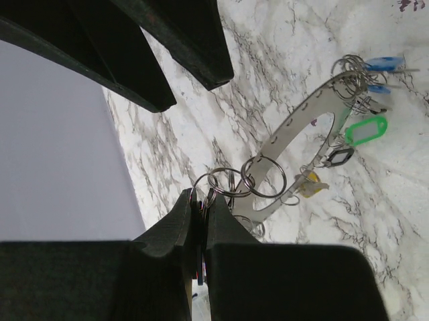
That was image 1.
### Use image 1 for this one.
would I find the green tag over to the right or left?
right

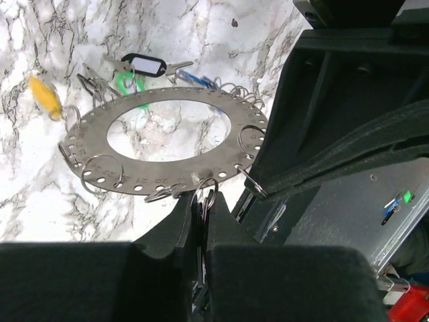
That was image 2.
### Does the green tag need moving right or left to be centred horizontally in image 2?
right

